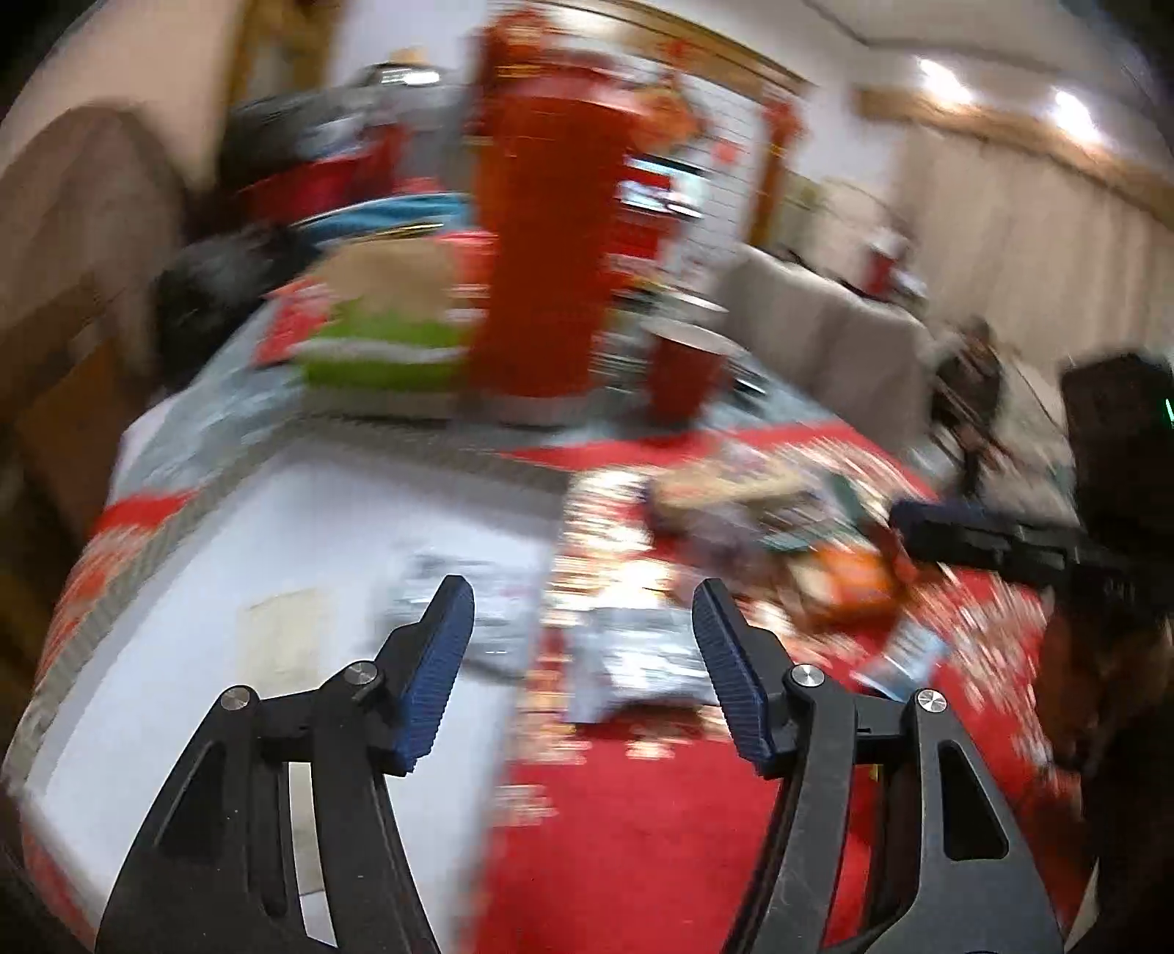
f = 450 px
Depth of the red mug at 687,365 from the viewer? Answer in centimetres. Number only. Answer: 40.2
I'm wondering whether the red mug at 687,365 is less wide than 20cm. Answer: Yes
